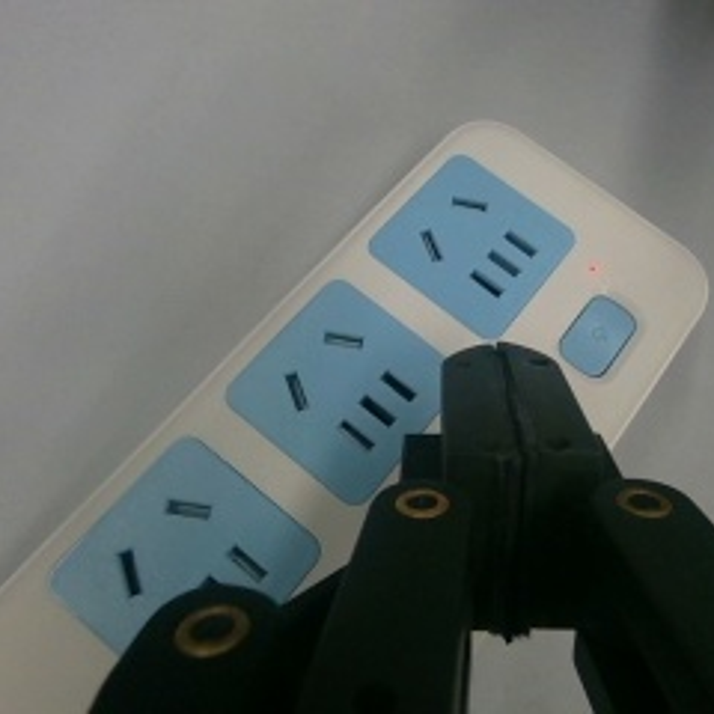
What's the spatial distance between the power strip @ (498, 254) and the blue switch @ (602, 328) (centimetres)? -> Best guess: 2.7 cm.
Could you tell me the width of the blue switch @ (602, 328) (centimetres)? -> The blue switch @ (602, 328): about 1.2 cm.
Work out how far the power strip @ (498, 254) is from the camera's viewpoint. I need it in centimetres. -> About 13.8 cm from the camera.
